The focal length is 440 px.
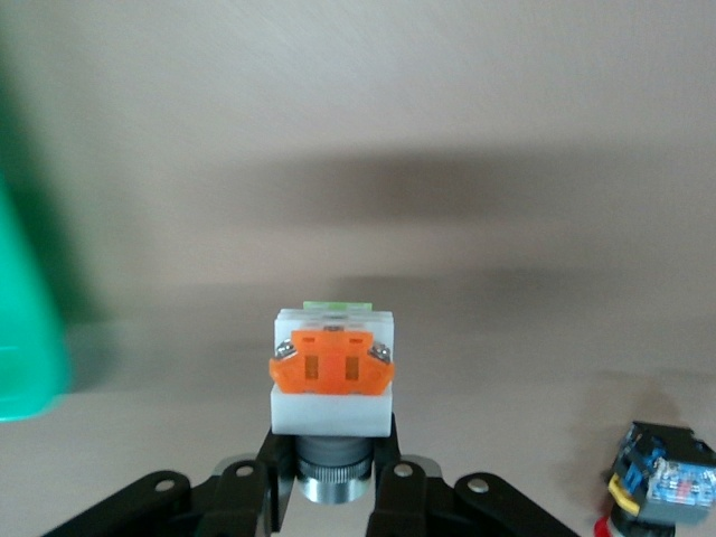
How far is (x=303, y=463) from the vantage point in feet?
0.47

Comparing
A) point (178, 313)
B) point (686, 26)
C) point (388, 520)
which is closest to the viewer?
point (388, 520)

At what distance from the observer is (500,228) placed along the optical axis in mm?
194

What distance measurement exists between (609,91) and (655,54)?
0.02 metres

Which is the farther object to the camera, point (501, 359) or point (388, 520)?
point (501, 359)

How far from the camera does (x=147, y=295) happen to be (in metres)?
0.21

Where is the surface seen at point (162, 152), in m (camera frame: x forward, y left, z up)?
(0.184, 0.085, 0.052)

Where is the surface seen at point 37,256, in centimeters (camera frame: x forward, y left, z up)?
(20.4, 15.4, 0.8)

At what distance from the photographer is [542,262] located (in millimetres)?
201

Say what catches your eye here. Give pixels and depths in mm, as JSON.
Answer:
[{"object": "white-grey green button", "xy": [332, 380], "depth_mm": 130}, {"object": "green tray", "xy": [22, 336], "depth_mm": 190}]

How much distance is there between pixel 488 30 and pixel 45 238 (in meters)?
0.21

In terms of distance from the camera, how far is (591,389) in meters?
0.23

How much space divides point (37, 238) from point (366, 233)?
154mm

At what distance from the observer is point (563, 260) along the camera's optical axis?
20.0 centimetres

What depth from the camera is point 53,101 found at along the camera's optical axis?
17.6cm

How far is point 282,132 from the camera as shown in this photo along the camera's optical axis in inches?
7.08
